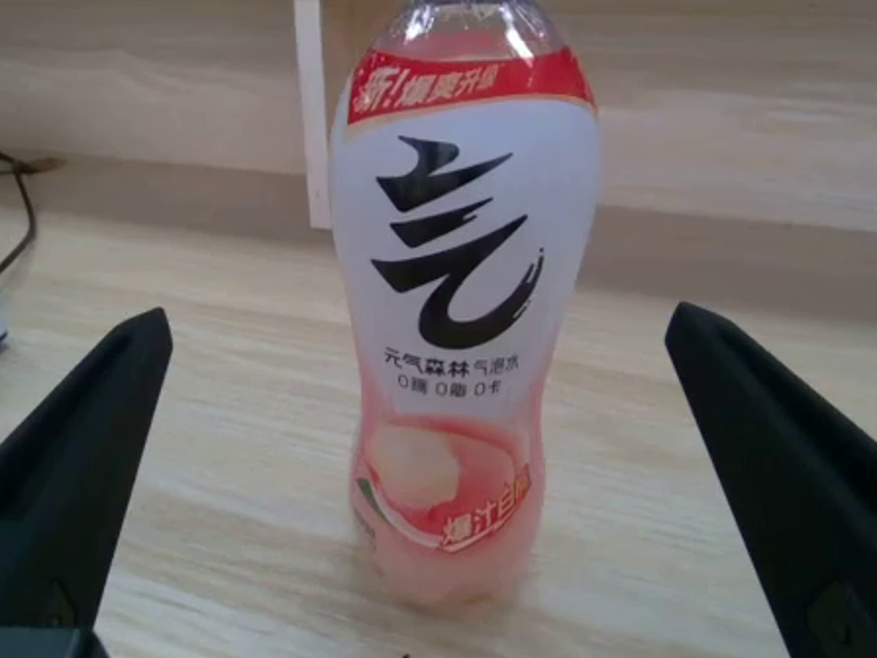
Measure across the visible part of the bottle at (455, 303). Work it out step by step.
True size ≈ 5.4 cm
Opposite edges: (348, 303), (567, 303)
Size in pixels = 567 − 348 = 219 px
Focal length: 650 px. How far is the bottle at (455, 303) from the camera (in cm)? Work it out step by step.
Distance from the camera = focal length × true size ÷ size in pixels = 650 × 5.4 ÷ 219 = 16.0 cm
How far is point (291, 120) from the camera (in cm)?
54.8
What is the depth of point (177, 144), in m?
0.601
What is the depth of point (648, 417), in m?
0.299
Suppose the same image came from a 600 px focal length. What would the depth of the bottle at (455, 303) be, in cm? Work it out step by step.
Distance from the camera = focal length × true size ÷ size in pixels = 600 × 5.4 ÷ 219 = 14.8 cm
